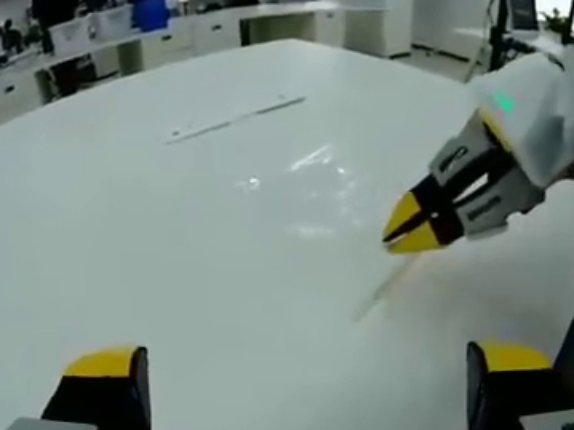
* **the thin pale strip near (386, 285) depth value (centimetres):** 29.0
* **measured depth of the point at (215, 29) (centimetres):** 258.7
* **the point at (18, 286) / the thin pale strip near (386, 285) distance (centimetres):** 39.2
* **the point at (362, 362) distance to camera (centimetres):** 23.4
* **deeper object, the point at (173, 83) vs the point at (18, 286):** point at (173, 83)
